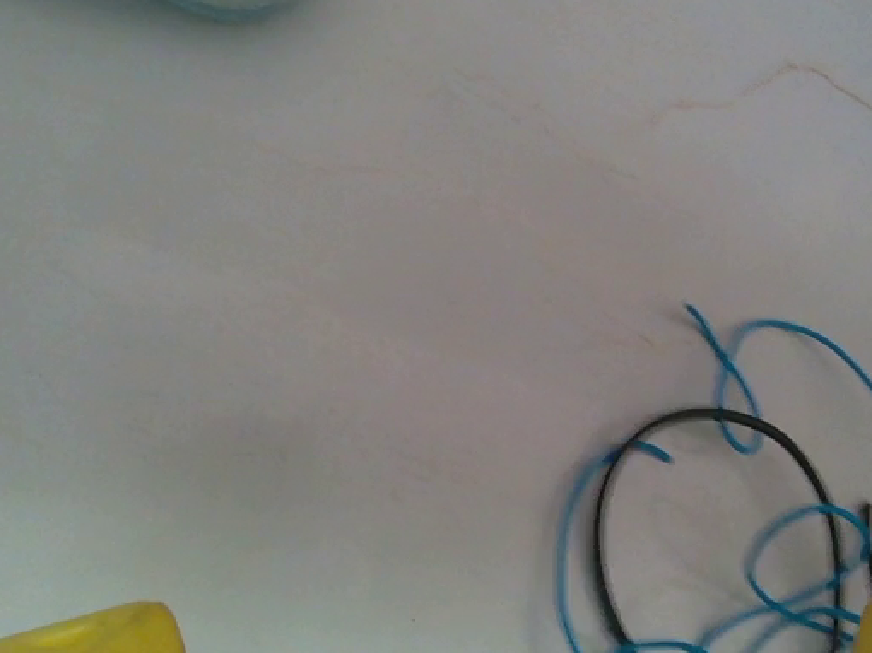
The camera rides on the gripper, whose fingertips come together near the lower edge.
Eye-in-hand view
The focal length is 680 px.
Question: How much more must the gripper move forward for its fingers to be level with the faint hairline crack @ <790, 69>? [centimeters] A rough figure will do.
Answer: ~17cm.

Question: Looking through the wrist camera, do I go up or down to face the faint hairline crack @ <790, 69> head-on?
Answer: Up.

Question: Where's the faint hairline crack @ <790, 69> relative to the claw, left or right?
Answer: Right.

